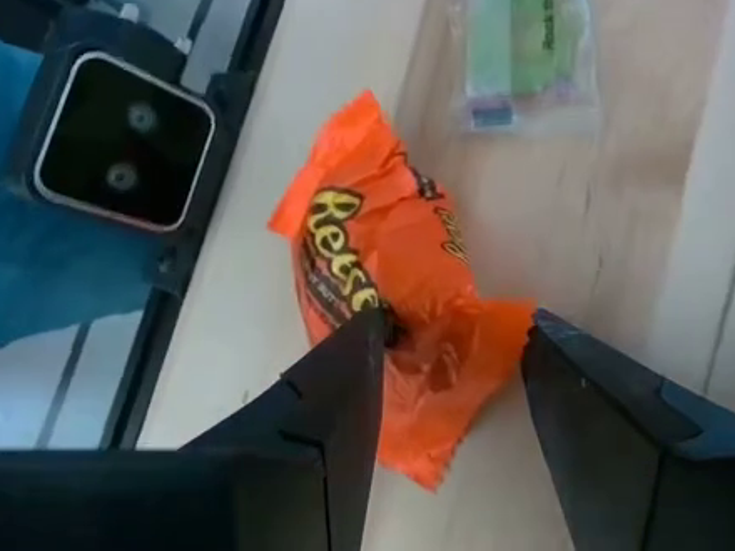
Which should a helper touch first if told to work through the objects from left to right in this photo, the orange packet at pixel (368, 251) or the green packet at pixel (527, 25)?
the orange packet
To set a cup down right next to the green packet at pixel (527, 25), which side of the image should it go on, left or right?
right
If objects in the photo were listed from top to bottom, which of the green packet at pixel (527, 25) or the orange packet at pixel (368, 251) would come later?
the orange packet
